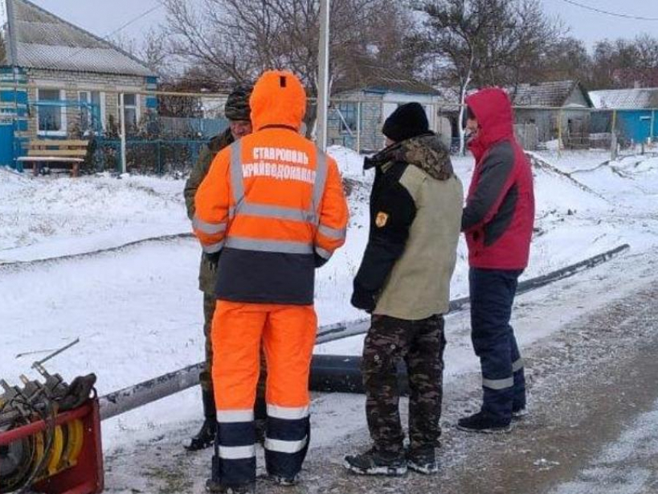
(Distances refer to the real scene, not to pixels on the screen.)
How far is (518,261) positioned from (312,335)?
145cm

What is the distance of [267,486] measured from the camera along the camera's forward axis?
4372 mm

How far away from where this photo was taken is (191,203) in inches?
184

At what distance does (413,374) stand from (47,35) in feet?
97.2

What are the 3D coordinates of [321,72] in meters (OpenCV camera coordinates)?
(-0.09, -2.26, 11.55)

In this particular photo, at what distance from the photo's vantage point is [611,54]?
3023 inches

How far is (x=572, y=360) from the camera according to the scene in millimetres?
7000

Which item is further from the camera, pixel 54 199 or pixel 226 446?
pixel 54 199

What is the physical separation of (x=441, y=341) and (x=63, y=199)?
1264cm

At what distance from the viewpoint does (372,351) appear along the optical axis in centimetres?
449

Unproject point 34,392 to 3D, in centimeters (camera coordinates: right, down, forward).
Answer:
(-132, 65, 400)

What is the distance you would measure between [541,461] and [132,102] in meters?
26.5

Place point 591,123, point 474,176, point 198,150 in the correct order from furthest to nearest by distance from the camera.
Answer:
point 591,123 → point 198,150 → point 474,176

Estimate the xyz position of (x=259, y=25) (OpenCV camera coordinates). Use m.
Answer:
(-1.66, -5.32, 21.51)

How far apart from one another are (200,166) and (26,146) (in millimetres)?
21465

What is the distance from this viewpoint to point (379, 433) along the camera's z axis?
4558 mm

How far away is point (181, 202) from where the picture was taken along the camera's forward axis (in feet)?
53.4

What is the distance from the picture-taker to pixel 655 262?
11928 millimetres

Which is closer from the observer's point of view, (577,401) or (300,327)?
(300,327)

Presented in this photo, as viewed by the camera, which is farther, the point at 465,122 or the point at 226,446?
the point at 465,122

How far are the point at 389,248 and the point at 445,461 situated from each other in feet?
4.22

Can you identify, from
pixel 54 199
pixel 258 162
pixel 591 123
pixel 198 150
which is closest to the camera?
pixel 258 162

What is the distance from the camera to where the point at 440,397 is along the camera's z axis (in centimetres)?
468
